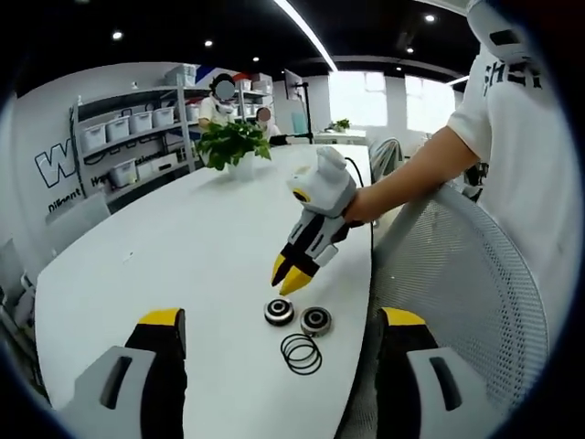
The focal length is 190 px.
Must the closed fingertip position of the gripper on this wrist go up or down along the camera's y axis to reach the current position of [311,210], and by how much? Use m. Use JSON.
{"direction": "up", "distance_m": 0.077}

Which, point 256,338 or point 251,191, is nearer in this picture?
point 256,338

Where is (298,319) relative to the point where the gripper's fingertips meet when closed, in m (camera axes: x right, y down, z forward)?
(0.011, 0.081, 0.141)

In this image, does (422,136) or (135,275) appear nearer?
(135,275)

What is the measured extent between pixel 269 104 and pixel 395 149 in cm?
458.2

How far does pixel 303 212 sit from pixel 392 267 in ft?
0.623

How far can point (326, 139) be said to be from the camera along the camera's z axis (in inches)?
137.11

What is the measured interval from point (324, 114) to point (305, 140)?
387.4 centimetres

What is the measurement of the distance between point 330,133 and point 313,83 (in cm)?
281.0

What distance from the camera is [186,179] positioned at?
109.4cm

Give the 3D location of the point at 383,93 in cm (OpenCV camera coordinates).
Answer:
(274.4, -373.8, 417.9)

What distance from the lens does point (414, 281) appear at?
0.236 meters

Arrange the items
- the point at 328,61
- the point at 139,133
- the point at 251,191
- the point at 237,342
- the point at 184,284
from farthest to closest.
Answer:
1. the point at 328,61
2. the point at 139,133
3. the point at 251,191
4. the point at 184,284
5. the point at 237,342

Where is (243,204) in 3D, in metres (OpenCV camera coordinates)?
(-0.151, -0.063, 0.639)

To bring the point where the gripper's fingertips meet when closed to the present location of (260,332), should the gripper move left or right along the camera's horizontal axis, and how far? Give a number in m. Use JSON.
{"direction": "left", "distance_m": 0.043}

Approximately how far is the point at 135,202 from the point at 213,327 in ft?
3.309

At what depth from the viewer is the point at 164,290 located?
0.309 meters

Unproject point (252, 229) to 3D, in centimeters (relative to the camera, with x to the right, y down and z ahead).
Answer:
(-9.1, 1.5, 48.9)

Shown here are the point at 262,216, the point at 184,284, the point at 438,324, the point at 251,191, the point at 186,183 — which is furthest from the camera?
the point at 186,183

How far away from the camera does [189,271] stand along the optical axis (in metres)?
0.359

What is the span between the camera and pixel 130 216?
2.229 feet

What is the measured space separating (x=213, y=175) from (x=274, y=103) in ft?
17.725

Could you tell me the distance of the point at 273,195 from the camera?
0.688 m

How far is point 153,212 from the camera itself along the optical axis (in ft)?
2.206

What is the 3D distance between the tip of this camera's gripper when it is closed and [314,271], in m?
0.144

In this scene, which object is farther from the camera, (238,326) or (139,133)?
(139,133)

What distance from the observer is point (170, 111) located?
1.810 metres
